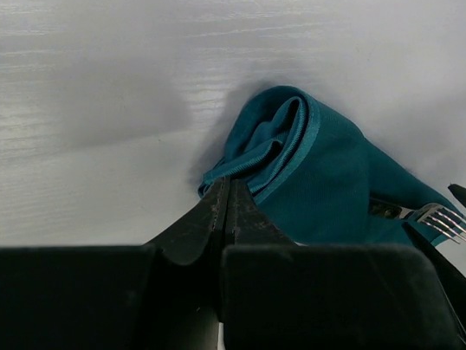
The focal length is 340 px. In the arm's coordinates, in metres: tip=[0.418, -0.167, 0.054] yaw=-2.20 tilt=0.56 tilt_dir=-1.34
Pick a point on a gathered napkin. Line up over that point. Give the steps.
Gathered napkin: pixel (312, 171)
Spot straight below the gripper: (204, 144)
Offset right in the picture ≈ 0.061 m
Offset up in the picture ≈ -0.025 m
Picture right, in the arm's axes = (cos(yaw), sin(yaw)) = (cos(-2.20), sin(-2.20)) = (-0.589, -0.808)
Picture up, in the arm's axes = (-sin(yaw), cos(yaw)) = (0.808, -0.589)
Move = offset right · picture right + offset up · picture up = 0.061 · (-0.589, -0.808) + (-0.025) · (0.808, -0.589) = (-0.056, -0.035) m
Target = tip + move = (0.418, -0.167) + (-0.056, -0.035) = (0.362, -0.202) m
Distance to move = √((-0.056)² + (-0.035)²) = 0.066 m
Lined up to begin with (within 0.02 m)? 0.066 ≥ 0.02, so no
